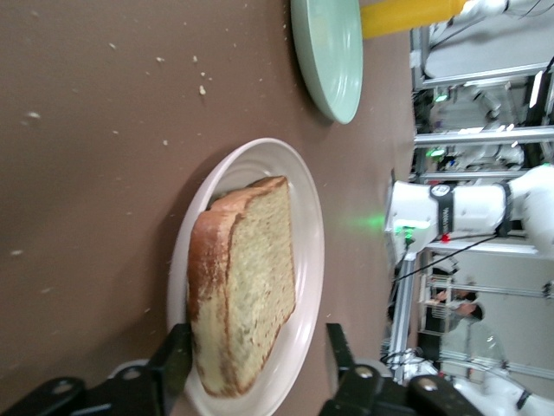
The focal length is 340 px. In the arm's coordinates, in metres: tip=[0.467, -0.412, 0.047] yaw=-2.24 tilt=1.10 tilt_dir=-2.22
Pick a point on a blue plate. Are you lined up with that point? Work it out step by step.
Blue plate: pixel (325, 25)
Spot straight below the gripper: (235, 333)
Gap right in the picture: about 0.245 m
Gap up in the picture: about 0.259 m
Picture right, in the arm's axes = (cos(yaw), sin(yaw)) = (cos(-2.24), sin(-2.24)) = (-0.620, -0.784)
Picture up, in the arm's axes = (-sin(yaw), cos(yaw)) = (0.784, -0.620)
Move = gap right * picture right + gap up * picture up = 0.245 * (-0.620, -0.784) + 0.259 * (0.784, -0.620) = (0.051, -0.353) m
Goal = tip + move = (0.467, -0.412) + (0.051, -0.353) = (0.518, -0.765) m
Distance to move = sqrt(0.051^2 + (-0.353)^2) = 0.357 m
Lined up (within 0.02 m)? 0.357 >= 0.02, so no
